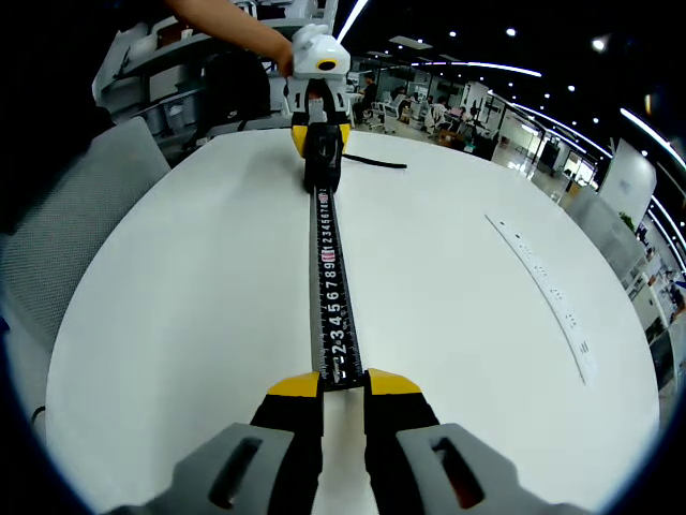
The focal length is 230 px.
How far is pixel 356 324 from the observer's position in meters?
0.156

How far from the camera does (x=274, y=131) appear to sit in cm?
52.3

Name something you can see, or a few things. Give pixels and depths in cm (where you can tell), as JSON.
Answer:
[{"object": "power strip", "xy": [546, 288]}, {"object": "blade", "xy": [330, 302], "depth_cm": 15.3}]

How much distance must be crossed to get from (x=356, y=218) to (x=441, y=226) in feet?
0.349

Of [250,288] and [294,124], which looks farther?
[294,124]

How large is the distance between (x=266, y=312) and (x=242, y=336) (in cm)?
2.5

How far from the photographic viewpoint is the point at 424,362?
0.459ft

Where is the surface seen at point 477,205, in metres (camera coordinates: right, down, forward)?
(0.223, -0.101, 0.333)

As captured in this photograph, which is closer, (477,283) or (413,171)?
(477,283)

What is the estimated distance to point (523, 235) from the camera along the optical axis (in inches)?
11.60

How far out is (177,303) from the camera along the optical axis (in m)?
0.144

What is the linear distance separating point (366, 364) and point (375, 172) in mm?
311

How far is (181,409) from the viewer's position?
91mm

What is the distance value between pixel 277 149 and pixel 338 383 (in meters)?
0.436

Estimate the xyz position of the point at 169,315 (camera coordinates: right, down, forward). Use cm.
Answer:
(-13.8, 4.0, 13.4)

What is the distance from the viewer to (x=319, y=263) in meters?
0.177

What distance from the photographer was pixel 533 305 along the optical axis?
0.614 feet
